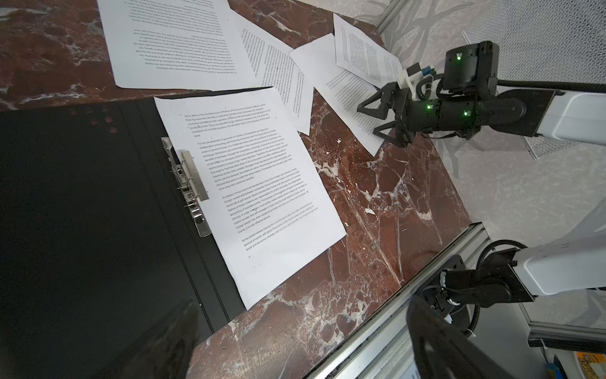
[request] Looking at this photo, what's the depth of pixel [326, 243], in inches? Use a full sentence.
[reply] The distance between the lens and pixel [326, 243] is 14.6 inches.
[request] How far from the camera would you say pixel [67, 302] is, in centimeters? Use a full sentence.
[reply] Looking through the camera, pixel [67, 302] is about 20.6 centimeters away.
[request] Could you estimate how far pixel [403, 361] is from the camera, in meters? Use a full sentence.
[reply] Seen from the camera, pixel [403, 361] lies at a depth of 0.366 meters.
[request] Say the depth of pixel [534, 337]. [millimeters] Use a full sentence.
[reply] Pixel [534, 337] sits 581 millimeters from the camera.
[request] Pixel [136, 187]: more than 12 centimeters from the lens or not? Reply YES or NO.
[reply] YES
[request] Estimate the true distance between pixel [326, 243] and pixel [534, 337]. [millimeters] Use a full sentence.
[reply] Going straight from pixel [326, 243] to pixel [534, 337] covers 697 millimeters.
